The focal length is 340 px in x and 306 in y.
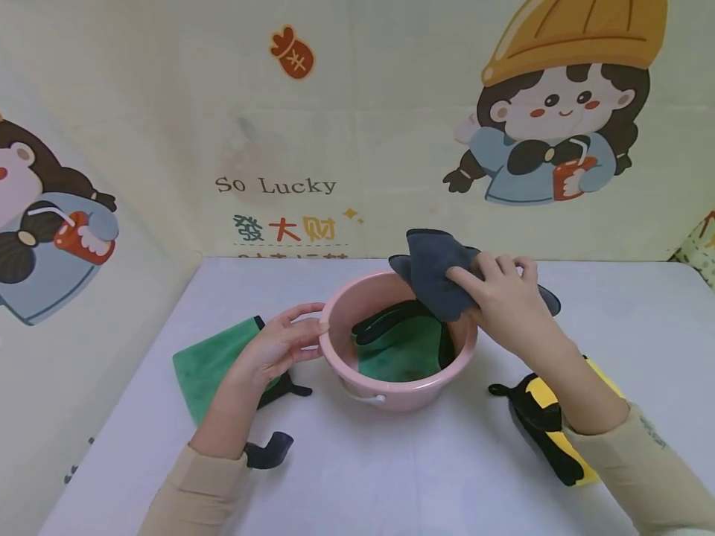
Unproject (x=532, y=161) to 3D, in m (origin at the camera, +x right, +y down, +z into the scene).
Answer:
(0.273, -0.185, 0.516)

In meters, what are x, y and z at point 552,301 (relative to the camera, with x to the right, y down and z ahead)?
(0.219, 0.042, 0.372)

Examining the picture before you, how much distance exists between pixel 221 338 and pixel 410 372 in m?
0.321

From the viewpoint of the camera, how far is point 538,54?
1.357 feet

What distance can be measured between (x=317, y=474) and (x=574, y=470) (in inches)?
12.39

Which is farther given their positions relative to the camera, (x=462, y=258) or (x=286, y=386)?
(x=286, y=386)

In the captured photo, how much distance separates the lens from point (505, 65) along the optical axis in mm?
425

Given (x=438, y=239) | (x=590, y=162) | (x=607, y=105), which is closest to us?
(x=438, y=239)

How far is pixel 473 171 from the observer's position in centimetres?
54.9

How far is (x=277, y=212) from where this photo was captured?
65.1 centimetres

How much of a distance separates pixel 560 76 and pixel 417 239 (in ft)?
1.041

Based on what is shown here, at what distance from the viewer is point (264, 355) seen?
0.389 m

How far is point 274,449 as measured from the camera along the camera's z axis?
0.401m

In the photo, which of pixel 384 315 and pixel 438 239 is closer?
pixel 438 239

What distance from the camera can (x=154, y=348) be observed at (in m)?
0.615

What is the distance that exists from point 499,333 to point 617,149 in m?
0.420

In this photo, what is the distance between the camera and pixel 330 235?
2.260 ft

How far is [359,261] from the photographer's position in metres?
0.729

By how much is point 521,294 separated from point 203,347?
48.9 centimetres

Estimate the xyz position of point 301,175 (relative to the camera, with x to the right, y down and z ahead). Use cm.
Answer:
(-9.2, -17.1, 58.0)

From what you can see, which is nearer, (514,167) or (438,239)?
(438,239)

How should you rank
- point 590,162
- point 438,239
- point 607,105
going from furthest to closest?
point 590,162, point 607,105, point 438,239

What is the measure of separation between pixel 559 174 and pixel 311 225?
0.442 m
